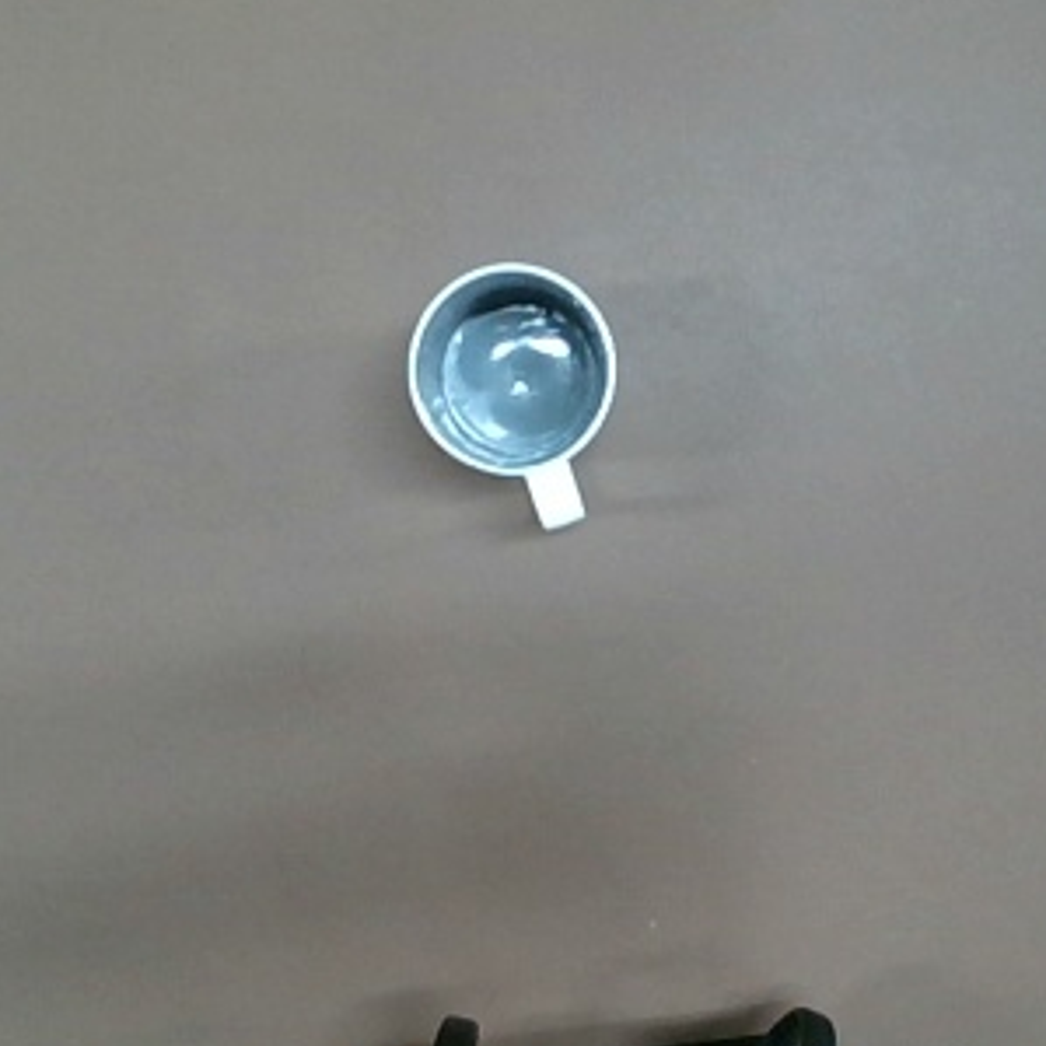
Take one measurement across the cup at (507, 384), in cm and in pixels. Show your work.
Actual span ≈ 8.7 cm
Endpoints: (486, 470), (537, 267)
Apparent span = √((537 − 486)² + (470 − 267)²) = 209 px
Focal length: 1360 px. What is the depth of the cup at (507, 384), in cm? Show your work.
Depth = focal length × actual span ÷ apparent span = 1360 × 8.7 ÷ 209 = 56.6 cm
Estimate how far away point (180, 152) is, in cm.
61.2
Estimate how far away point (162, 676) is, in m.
0.643
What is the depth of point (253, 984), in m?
0.662
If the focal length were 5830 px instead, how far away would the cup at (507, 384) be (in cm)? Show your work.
Depth = focal length × actual span ÷ apparent span = 5830 × 8.7 ÷ 209 = 242.7 cm
